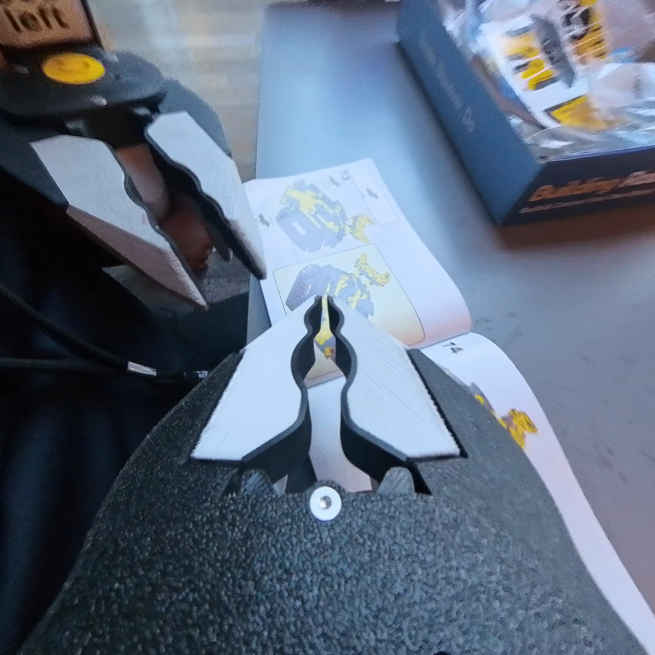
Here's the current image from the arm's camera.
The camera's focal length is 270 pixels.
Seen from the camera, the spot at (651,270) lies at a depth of 210 mm.
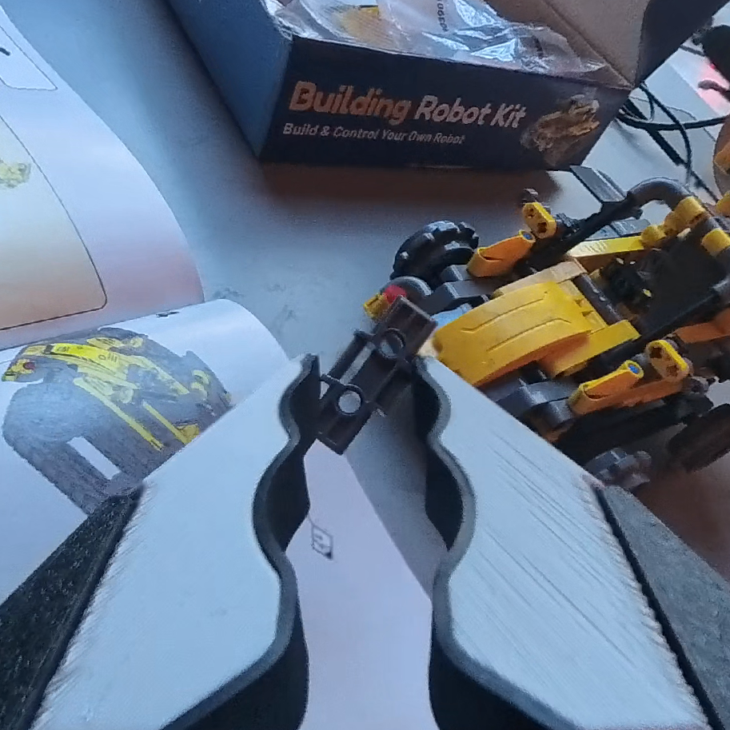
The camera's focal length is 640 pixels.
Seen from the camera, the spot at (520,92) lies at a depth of 346 mm.
